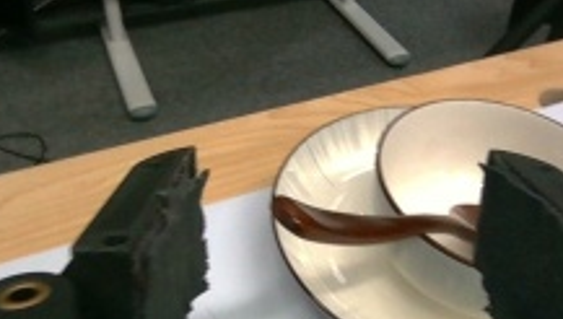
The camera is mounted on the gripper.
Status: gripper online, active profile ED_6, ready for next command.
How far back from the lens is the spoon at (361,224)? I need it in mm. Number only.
186
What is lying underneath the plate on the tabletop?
A white sheet
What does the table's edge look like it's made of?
Light-coloured wood
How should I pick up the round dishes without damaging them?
Grip them gently by the rim and keep them level, since they could chip or break if dropped.
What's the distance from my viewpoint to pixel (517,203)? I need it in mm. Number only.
89
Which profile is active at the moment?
ED_6
